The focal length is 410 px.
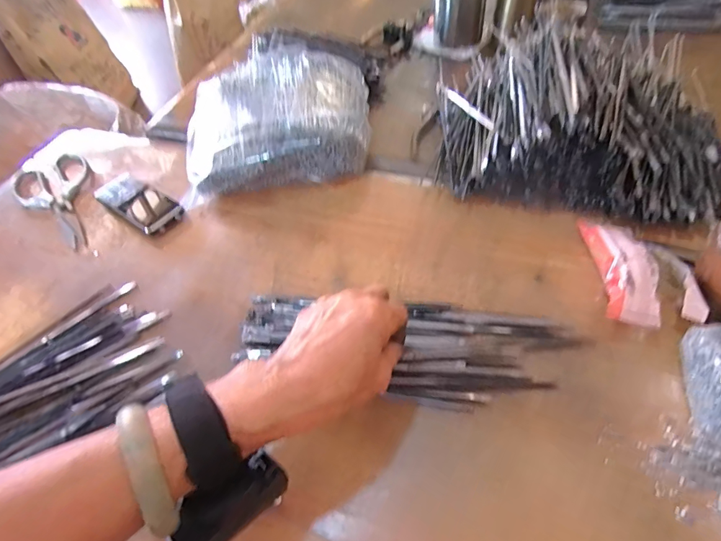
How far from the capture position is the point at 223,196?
516 mm

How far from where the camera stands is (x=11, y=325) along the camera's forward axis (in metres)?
0.426

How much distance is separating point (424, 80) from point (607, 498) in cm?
58.1

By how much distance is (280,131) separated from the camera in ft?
1.567

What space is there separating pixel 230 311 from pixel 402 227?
20.2 centimetres

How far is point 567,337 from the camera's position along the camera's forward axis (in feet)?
1.165

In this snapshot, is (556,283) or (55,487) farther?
(556,283)

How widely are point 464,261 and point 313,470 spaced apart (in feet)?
0.782

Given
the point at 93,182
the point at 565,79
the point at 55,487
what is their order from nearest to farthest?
the point at 55,487 < the point at 565,79 < the point at 93,182

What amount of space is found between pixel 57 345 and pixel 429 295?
36.4cm

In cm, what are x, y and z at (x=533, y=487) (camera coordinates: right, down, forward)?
(12.2, 15.3, 29.2)

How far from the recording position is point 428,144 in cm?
53.2

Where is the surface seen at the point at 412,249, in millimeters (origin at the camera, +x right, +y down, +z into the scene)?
(54, -23, 436)

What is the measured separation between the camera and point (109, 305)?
43.1cm

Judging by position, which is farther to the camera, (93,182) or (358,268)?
(93,182)

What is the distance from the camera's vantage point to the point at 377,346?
276 mm

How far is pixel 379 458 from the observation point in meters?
0.321

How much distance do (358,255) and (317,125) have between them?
0.160 meters

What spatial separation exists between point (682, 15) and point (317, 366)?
0.829 meters

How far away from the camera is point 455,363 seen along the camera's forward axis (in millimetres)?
346

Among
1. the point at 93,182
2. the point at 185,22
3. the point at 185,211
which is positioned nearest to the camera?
the point at 185,211

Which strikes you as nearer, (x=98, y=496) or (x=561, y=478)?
(x=98, y=496)

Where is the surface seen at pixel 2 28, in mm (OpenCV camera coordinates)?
(-1245, -842, 1439)
